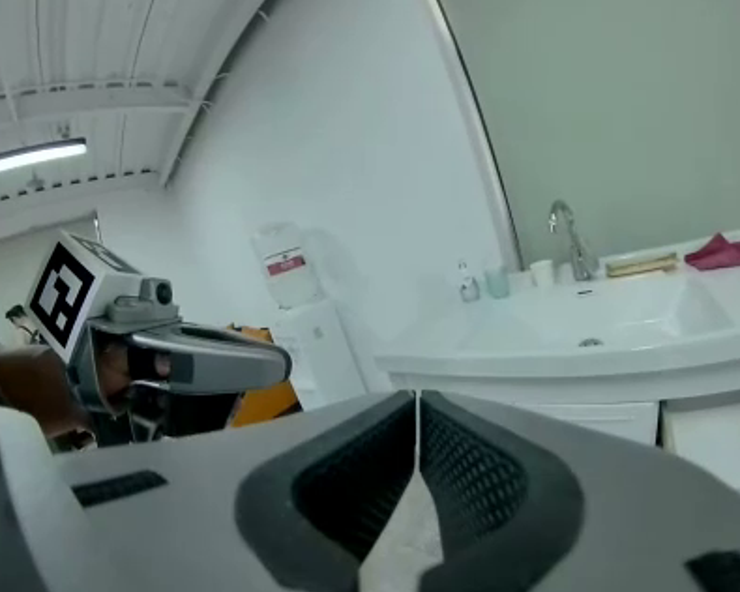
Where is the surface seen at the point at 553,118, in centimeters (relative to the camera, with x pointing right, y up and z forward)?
(64.8, 63.3, 75.4)

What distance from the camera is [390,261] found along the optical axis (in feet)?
4.20

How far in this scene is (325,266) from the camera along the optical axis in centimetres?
161.9

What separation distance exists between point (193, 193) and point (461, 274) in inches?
128.76

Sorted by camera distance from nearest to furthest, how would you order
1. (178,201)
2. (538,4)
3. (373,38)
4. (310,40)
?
(538,4)
(373,38)
(310,40)
(178,201)

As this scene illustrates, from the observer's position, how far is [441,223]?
1.04 meters

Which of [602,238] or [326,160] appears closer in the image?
[602,238]

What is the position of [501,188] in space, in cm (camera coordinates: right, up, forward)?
(51.4, 42.4, 98.1)

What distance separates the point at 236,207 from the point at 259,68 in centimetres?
107.7

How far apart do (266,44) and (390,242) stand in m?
1.64

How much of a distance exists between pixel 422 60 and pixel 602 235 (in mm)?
965

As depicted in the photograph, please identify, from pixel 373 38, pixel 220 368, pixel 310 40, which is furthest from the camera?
pixel 310 40

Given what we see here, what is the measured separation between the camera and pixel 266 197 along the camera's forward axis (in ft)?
6.05

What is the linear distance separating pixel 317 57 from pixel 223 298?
2580 mm

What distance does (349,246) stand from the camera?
143.4cm

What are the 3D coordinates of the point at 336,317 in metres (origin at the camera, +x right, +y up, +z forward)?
(-0.192, -0.123, 1.626)

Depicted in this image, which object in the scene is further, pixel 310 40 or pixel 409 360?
pixel 310 40

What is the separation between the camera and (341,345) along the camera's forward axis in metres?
1.63

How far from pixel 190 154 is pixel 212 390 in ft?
12.03

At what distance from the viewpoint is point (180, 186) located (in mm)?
3279

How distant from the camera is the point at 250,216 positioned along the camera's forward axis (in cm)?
208.0

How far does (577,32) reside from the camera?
0.56 meters

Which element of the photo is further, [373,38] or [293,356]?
[293,356]
